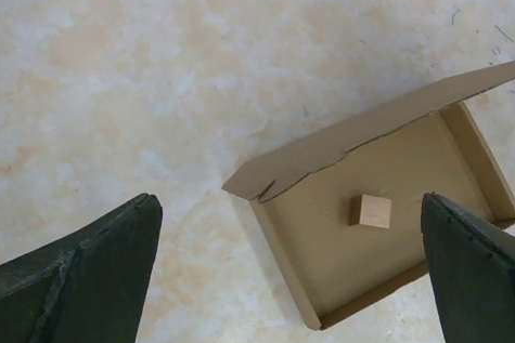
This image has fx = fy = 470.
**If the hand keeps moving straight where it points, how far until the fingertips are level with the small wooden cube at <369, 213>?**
Projected onto the approach axis, the distance from the fingertips to the small wooden cube at <369, 213> comes to 11.6 centimeters.

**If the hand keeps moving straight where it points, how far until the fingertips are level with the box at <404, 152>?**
Projected onto the approach axis, the distance from the fingertips to the box at <404, 152> comes to 18.3 centimeters.

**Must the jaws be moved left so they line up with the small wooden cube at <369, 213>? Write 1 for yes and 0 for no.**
0

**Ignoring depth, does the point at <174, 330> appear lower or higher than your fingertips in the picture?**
In the picture, the point at <174, 330> appears lower than the fingertips.

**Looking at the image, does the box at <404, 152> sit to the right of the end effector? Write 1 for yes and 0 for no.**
1

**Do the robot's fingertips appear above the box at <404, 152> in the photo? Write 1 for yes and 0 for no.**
0.

